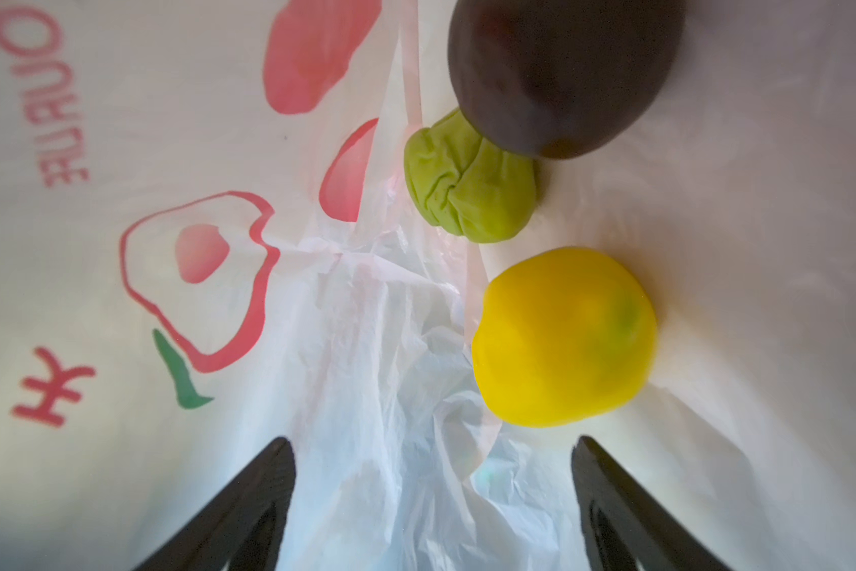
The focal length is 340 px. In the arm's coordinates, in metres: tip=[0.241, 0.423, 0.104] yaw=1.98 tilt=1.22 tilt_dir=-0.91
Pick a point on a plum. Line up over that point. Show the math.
Plum: pixel (566, 54)
Going straight down, the gripper lands at: (597, 383)
Offset right in the image ≈ -0.037 m
Offset up in the image ≈ 0.083 m
Image right, in the arm's axes = (cos(yaw), sin(yaw)) = (cos(1.98), sin(1.98)) = (-0.398, 0.917)
Image up, in the arm's axes = (-sin(yaw), cos(yaw)) = (-0.917, -0.398)
Move = offset right · image right + offset up · image up = -0.037 · (-0.398, 0.917) + 0.083 · (-0.917, -0.398) = (-0.061, -0.067) m
New position = tip + move = (0.241, 0.423) + (-0.061, -0.067) = (0.180, 0.356) m
Distance to move = √((-0.061)² + (-0.067)²) = 0.091 m
Already lined up (within 0.02 m)? 0.091 ≥ 0.02, so no
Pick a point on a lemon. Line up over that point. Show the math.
Lemon: pixel (563, 336)
Going straight down, the gripper lands at: (597, 383)
Offset right in the image ≈ -0.013 m
Offset up in the image ≈ 0.009 m
Image right, in the arm's axes = (cos(yaw), sin(yaw)) = (cos(1.98), sin(1.98)) = (-0.398, 0.917)
Image up, in the arm's axes = (-sin(yaw), cos(yaw)) = (-0.917, -0.398)
Move = offset right · image right + offset up · image up = -0.013 · (-0.398, 0.917) + 0.009 · (-0.917, -0.398) = (-0.003, -0.016) m
New position = tip + move = (0.241, 0.423) + (-0.003, -0.016) = (0.238, 0.407) m
Distance to move = √((-0.003)² + (-0.016)²) = 0.016 m
Already lined up (within 0.02 m)? 0.016 < 0.02, so yes
